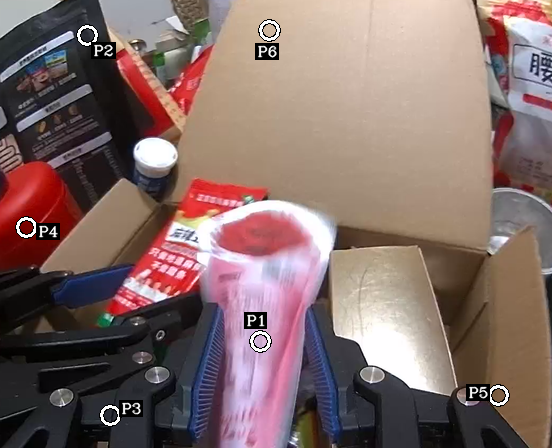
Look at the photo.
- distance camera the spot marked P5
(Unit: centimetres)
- Roughly 10cm
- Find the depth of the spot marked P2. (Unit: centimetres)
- Roughly 21cm
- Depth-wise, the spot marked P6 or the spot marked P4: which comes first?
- The spot marked P4
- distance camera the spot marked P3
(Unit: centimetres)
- Roughly 6cm
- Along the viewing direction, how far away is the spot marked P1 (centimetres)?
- Roughly 12cm
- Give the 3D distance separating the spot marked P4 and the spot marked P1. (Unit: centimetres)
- Roughly 19cm
